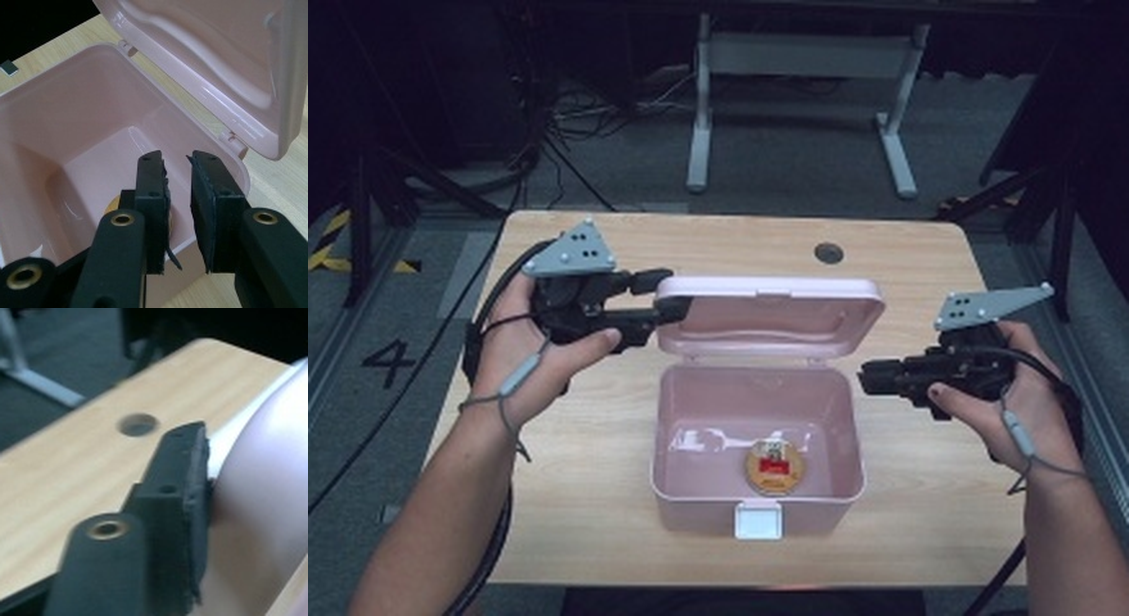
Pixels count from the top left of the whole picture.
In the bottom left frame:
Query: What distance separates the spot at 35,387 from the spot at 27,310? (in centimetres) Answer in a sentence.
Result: The 3D distance between the spot at 35,387 and the spot at 27,310 comes to 74.6 centimetres.
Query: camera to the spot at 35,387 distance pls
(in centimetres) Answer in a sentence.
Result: In this image, the depth of the spot at 35,387 is roughly 183.0 centimetres.
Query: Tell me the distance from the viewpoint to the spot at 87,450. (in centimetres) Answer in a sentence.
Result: The spot at 87,450 sits 53.7 centimetres from the camera.
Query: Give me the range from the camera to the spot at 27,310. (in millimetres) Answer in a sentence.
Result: In camera coordinates, the spot at 27,310 has a depth of 2382 millimetres.
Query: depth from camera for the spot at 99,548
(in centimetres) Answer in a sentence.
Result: Seen from the camera, the spot at 99,548 lies at a depth of 7.1 centimetres.
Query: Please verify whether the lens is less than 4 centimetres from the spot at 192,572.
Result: nope
